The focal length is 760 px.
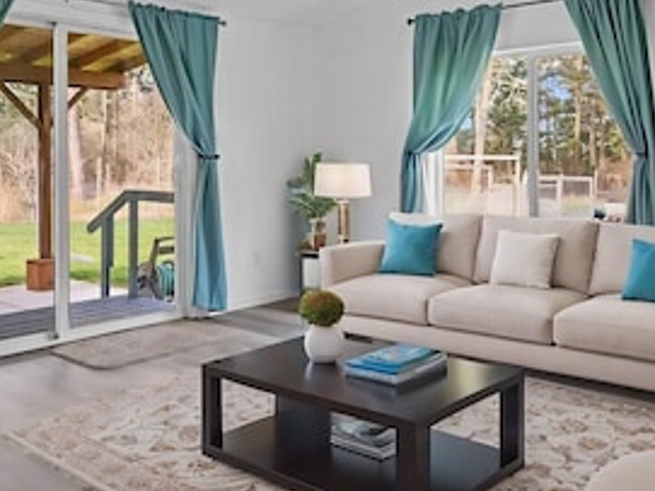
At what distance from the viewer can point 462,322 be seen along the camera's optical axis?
14.2ft

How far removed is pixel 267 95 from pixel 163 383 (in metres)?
2.95

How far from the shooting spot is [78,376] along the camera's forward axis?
4427 mm

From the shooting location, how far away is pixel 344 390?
286cm

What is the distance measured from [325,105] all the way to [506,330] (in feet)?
10.4

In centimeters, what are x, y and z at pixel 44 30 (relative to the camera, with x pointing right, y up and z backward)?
(-189, 144, -496)

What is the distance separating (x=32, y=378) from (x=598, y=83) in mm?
3927

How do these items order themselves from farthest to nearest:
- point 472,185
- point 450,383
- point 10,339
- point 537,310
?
point 472,185
point 10,339
point 537,310
point 450,383

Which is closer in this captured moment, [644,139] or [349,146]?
[644,139]

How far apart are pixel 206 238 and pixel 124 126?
40.4 inches

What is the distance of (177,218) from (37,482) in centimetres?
304

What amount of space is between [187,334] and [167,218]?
0.99m

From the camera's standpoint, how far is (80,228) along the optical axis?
208 inches

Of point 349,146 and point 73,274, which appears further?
point 349,146

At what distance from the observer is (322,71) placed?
664 centimetres

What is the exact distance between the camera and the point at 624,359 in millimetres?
3787

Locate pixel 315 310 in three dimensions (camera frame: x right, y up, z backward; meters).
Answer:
(-0.05, -0.26, -3.16)

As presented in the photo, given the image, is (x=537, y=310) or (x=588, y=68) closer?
(x=537, y=310)

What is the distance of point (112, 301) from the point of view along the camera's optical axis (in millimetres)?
5825

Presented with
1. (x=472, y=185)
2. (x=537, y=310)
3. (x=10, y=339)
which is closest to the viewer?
(x=537, y=310)

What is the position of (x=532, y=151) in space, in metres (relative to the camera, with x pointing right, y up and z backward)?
(1.50, 0.70, -5.49)

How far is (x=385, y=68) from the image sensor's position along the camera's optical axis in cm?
613

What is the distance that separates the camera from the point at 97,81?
5283 mm
